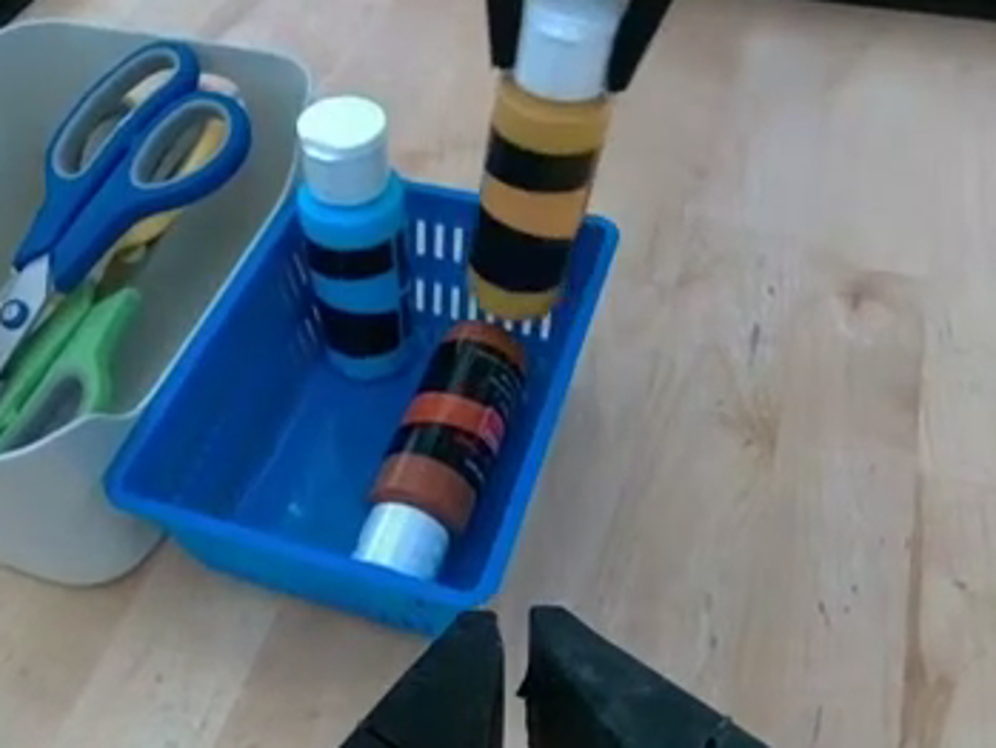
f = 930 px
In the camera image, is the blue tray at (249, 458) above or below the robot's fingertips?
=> Above
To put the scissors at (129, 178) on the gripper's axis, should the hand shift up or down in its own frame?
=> Up
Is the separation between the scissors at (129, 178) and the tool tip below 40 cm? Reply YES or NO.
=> YES
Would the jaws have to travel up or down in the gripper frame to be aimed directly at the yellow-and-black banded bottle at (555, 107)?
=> Up
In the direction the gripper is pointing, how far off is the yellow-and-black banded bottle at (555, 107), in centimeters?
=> About 17.2 cm
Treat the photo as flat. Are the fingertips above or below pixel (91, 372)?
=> Below
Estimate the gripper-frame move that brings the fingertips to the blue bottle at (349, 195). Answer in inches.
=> Left 1.3 in; up 1.6 in; forward 7.8 in
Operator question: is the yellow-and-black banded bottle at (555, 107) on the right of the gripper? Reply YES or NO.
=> YES
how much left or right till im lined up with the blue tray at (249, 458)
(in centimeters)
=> Left 6.9 cm
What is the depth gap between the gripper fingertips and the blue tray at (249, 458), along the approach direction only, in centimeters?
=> About 20.7 cm
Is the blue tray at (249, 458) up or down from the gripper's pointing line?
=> Down
